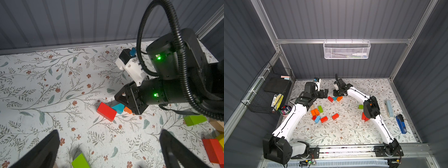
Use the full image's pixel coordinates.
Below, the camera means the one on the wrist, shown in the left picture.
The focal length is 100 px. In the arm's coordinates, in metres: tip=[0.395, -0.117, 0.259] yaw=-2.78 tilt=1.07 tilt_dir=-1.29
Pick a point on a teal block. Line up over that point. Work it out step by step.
Teal block: at (118, 108)
Spot straight below the gripper: (96, 144)
Offset right in the picture: about 0.063 m
Offset up in the picture: about 0.091 m
Picture right, in the arm's axes = (cos(yaw), sin(yaw)) = (cos(-2.78), sin(-2.78)) = (-0.935, -0.354)
Picture up, in the arm's axes = (-sin(yaw), cos(yaw)) = (0.354, -0.935)
Move = offset right * picture right + offset up * picture up = 0.063 * (-0.935, -0.354) + 0.091 * (0.354, -0.935) = (-0.027, -0.107) m
New position = tip + move = (0.395, -0.117) + (-0.027, -0.107) = (0.368, -0.224) m
Distance to move = sqrt((-0.027)^2 + (-0.107)^2) = 0.110 m
Lined up already (within 0.02 m)? 0.110 >= 0.02, so no
